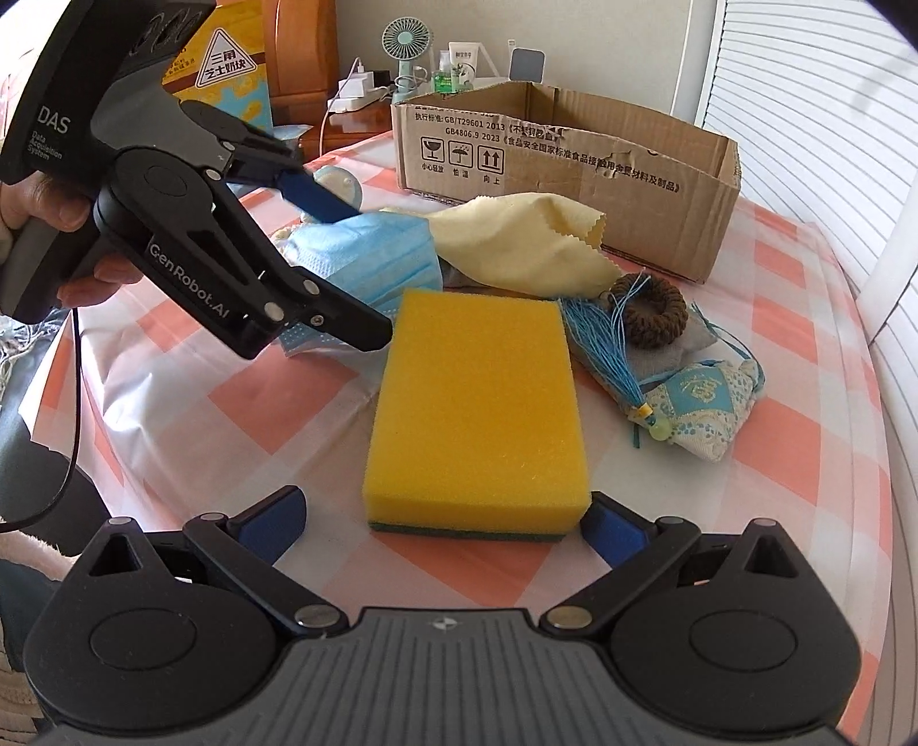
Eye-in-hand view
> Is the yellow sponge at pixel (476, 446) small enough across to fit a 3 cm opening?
no
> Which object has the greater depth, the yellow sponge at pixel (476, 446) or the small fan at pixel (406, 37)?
The small fan.
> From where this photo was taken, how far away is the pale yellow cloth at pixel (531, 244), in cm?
Roughly 21.1 cm from the viewpoint.
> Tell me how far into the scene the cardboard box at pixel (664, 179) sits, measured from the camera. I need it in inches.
Somewhere near 8.2 in.
